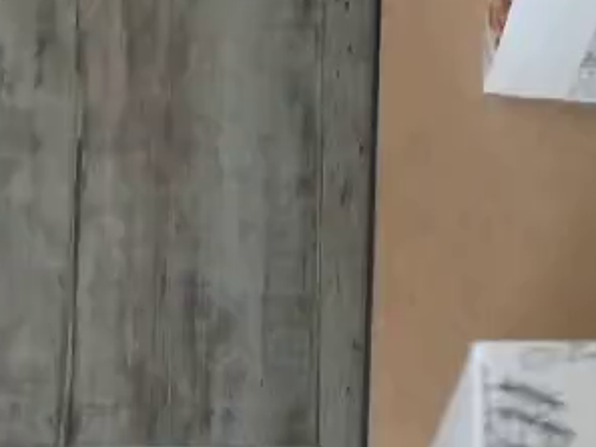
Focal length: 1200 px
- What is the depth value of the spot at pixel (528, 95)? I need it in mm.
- 362 millimetres.
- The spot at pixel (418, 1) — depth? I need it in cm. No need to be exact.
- 38 centimetres.
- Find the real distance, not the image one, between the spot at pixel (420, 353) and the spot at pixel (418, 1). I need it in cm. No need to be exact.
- 11 centimetres.
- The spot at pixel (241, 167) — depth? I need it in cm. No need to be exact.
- 44 centimetres.
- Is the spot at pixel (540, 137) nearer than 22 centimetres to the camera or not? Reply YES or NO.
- NO.
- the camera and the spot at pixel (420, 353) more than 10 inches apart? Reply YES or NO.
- YES.
